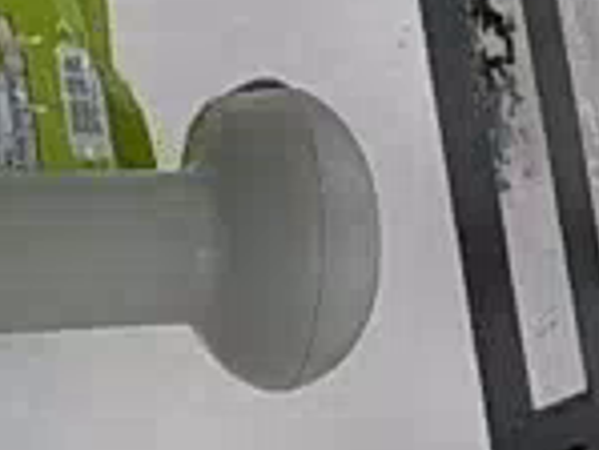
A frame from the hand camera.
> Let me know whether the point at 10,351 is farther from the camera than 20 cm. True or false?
true
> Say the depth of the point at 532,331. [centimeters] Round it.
251
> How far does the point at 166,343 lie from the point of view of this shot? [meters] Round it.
0.39
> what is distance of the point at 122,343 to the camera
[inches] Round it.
15
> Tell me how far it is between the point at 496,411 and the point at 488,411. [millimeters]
49
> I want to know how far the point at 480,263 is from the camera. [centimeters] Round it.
233
